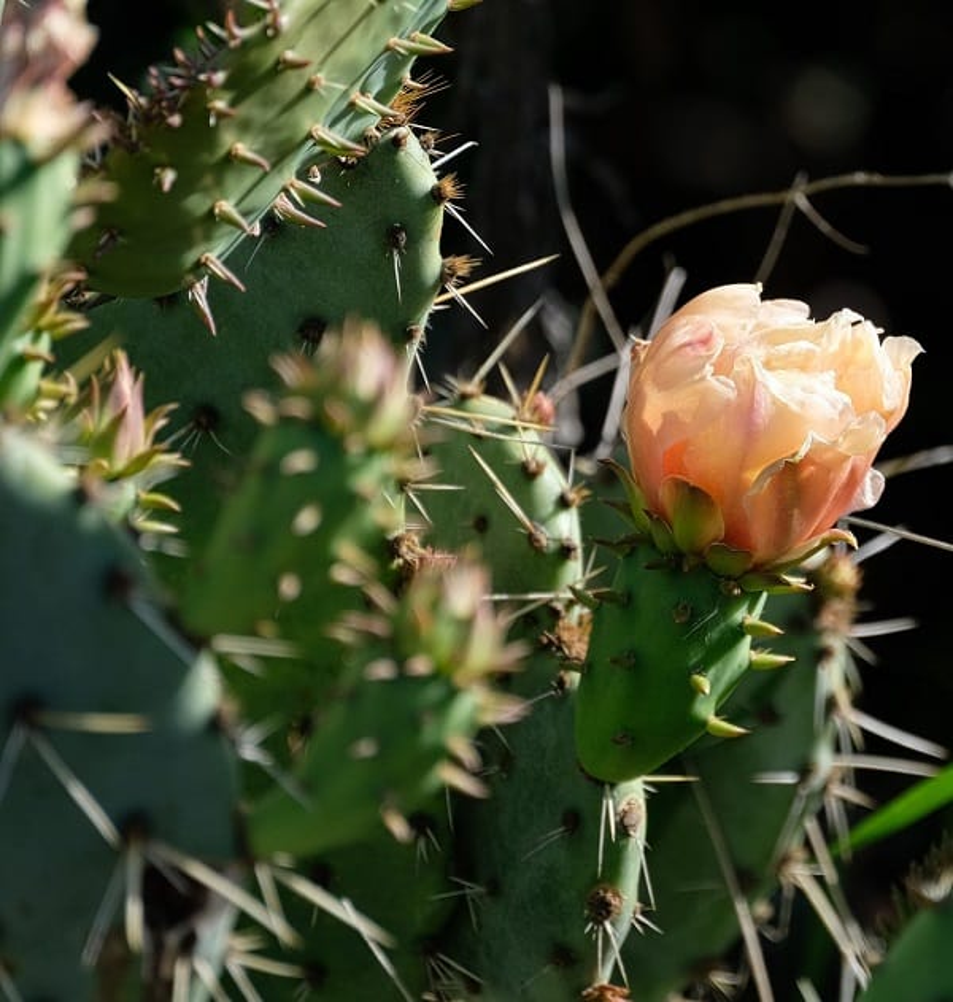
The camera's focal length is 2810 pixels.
Operator: From this photo, how wide is the peach cactus flower at 761,421?
Robot: about 2.2 inches
Operator: Distance of the peach cactus flower at 761,421 relative to the flat cactus segment at 277,316?
Robot: about 4.8 inches
Operator: What's the range from the camera to the flat cactus segment at 277,316?
Robot: about 22.8 inches
